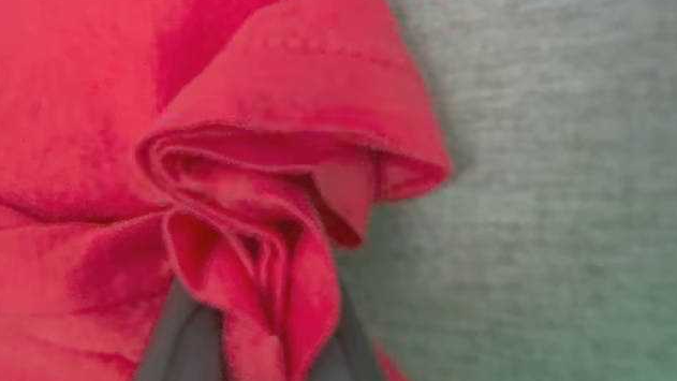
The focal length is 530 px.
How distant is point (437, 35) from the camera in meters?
0.082

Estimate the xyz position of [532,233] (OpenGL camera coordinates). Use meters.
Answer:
(0.027, -0.006, -0.081)

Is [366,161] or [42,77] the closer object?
[366,161]

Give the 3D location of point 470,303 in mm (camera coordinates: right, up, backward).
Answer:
(20, -17, -85)

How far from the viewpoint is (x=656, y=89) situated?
0.075 metres

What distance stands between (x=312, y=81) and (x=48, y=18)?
2.55 inches

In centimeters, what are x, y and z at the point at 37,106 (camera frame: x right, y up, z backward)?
(-6.3, 1.8, -10.0)

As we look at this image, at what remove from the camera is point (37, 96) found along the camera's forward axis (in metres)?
0.100

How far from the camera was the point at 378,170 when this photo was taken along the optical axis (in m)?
0.081

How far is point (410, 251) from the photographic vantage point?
87 millimetres

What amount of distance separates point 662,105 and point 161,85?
0.076 metres

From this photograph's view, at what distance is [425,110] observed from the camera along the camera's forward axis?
0.254 feet

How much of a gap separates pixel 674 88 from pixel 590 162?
14 millimetres

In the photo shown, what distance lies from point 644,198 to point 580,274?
0.043 feet

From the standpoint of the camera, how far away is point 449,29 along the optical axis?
8.2 cm

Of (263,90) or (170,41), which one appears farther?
(170,41)

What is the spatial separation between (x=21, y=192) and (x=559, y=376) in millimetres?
105

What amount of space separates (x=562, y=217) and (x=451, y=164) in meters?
0.018

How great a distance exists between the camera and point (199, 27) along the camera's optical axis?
0.087m

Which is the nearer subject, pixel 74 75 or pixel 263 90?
pixel 263 90

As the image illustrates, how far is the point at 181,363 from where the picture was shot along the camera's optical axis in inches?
2.51
